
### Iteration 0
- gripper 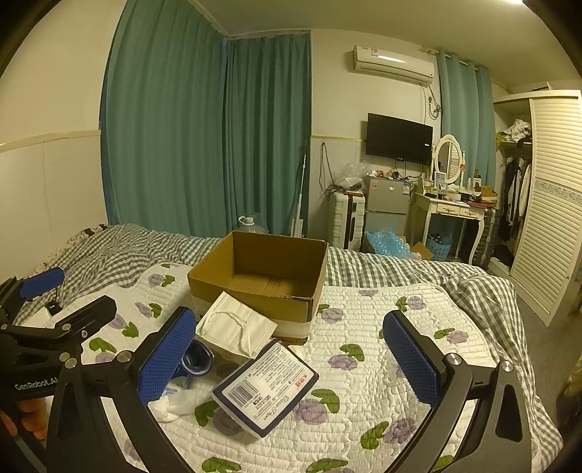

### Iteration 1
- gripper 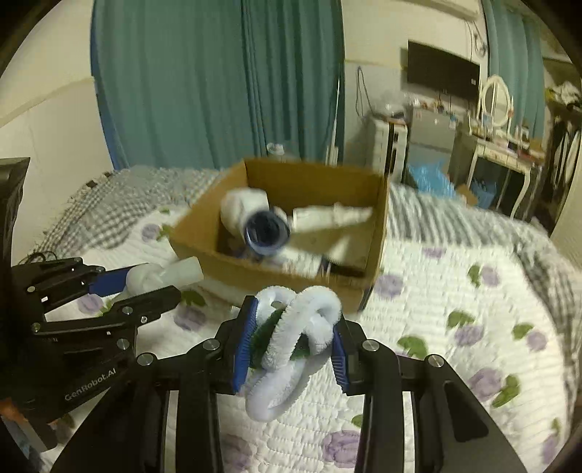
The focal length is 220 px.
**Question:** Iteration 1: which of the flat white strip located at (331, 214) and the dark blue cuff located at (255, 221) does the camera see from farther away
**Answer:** The flat white strip

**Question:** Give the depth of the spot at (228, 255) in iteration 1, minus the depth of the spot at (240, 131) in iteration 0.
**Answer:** -179 centimetres

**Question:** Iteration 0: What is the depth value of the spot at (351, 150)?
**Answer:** 204 centimetres

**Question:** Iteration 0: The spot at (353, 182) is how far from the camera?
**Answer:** 185 centimetres

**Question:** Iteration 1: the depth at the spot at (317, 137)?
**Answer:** 202 centimetres

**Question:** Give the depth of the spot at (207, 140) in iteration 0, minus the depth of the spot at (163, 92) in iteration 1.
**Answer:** 92 centimetres

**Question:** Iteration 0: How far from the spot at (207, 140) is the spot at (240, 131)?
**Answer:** 46 centimetres

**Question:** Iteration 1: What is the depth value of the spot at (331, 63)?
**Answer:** 152 centimetres

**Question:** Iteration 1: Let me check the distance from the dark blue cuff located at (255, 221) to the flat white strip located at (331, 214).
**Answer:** 11 centimetres

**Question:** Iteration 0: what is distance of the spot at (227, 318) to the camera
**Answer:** 30 centimetres

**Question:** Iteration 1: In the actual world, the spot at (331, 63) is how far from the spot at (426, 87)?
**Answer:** 88 centimetres

